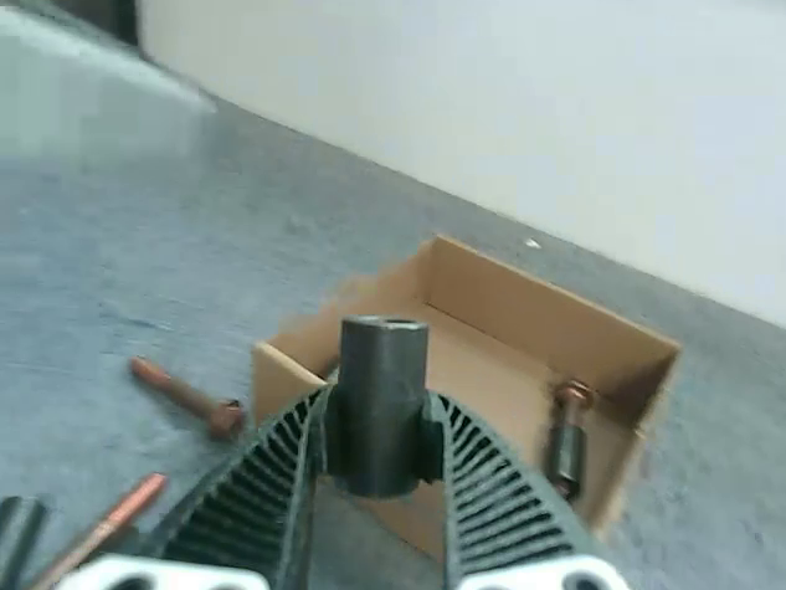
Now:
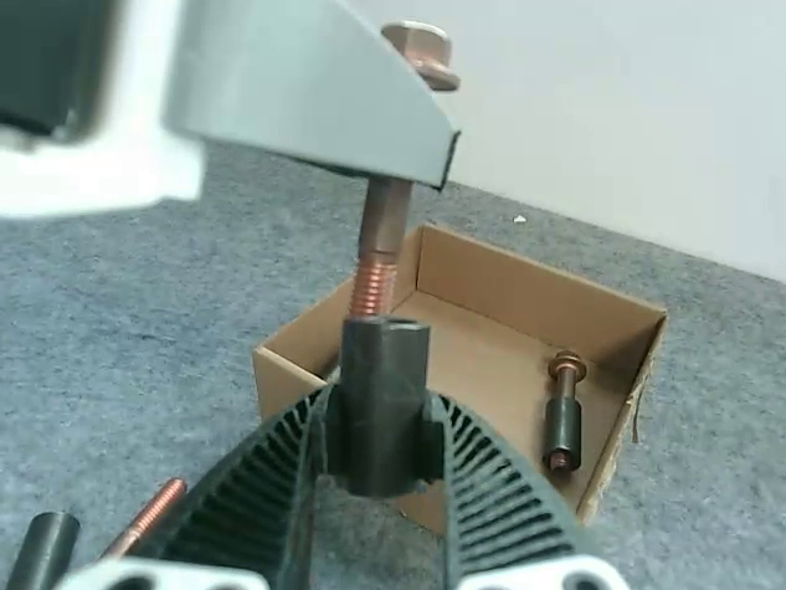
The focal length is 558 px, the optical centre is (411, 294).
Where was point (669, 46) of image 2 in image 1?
[696, 82]
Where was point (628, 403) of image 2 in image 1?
[636, 433]
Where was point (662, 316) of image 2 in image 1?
[675, 349]
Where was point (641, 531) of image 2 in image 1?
[640, 569]
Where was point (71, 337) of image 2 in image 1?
[65, 319]
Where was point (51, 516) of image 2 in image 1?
[17, 500]
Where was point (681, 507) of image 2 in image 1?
[681, 547]
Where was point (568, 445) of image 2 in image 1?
[571, 473]
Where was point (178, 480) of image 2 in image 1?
[159, 474]
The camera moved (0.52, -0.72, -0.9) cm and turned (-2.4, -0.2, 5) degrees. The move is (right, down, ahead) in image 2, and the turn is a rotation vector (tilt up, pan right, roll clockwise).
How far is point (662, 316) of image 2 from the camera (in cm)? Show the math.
In image 1: (675, 349)
Lens distortion: small
Corrected for the turn = (675, 349) rotated by (2.4, 0.2, -5) degrees = (680, 302)
Parallax in x = 680 - 662 = 18 px
Pixels from centre = 680 - 411 = 269 px
Depth = (focal length · move right - pixels from centre · move ahead) / parallax = (558 · 0.52 - 269 · (-0.9)) / 18 = (290.16 - (-242.1)) / 18 = 532.26 / 18 = 29.6 cm
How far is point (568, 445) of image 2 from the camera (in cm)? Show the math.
In image 1: (571, 473)
Lens distortion: small
Corrected for the turn = (571, 473) rotated by (2.4, 0.2, -5) degrees = (585, 433)
Parallax in x = 585 - 568 = 17 px
Pixels from centre = 585 - 411 = 174 px
Depth = (focal length · move right - pixels from centre · move ahead) / parallax = (558 · 0.52 - 174 · (-0.9)) / 17 = (290.16 - (-156.6)) / 17 = 446.76 / 17 = 26.3 cm
